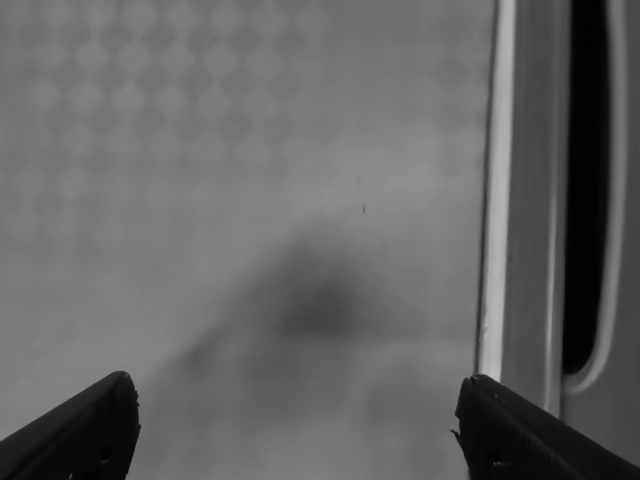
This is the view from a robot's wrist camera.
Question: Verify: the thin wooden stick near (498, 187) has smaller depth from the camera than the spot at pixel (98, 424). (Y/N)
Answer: N

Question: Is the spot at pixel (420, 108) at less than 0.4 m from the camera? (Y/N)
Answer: Y

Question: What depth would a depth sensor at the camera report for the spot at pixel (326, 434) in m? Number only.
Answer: 0.153

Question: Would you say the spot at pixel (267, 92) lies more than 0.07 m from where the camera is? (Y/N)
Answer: Y

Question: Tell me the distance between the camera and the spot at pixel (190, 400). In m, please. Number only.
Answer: 0.155

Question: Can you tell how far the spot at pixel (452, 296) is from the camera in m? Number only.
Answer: 0.158

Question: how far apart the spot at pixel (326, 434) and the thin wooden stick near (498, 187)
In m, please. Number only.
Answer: 0.107

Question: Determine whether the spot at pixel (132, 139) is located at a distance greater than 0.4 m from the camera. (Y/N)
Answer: N

